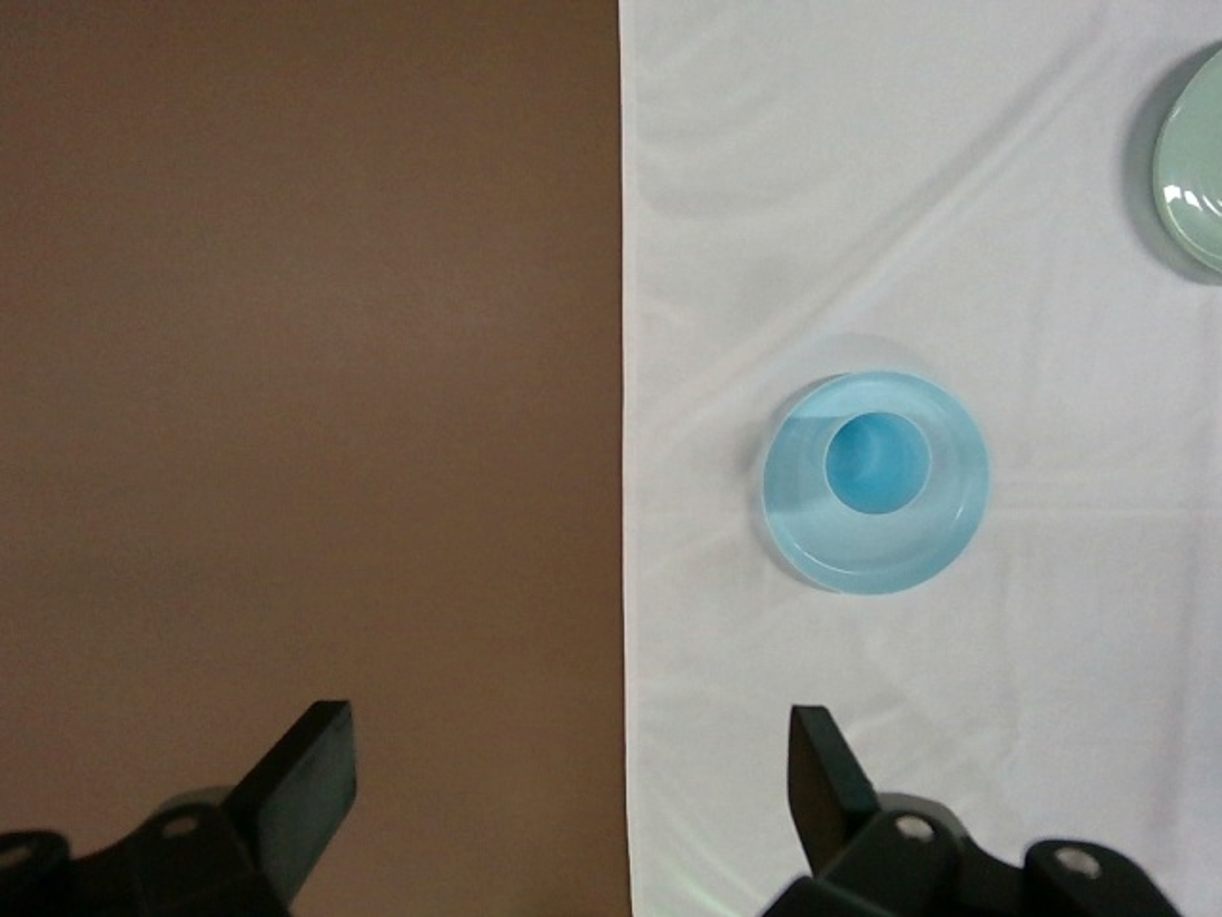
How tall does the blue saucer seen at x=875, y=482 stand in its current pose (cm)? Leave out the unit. 6.5
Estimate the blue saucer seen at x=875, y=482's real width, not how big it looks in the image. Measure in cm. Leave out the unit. 18.5
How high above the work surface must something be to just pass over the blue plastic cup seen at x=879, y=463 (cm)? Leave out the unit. 5.5
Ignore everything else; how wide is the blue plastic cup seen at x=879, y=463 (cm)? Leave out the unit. 8.2
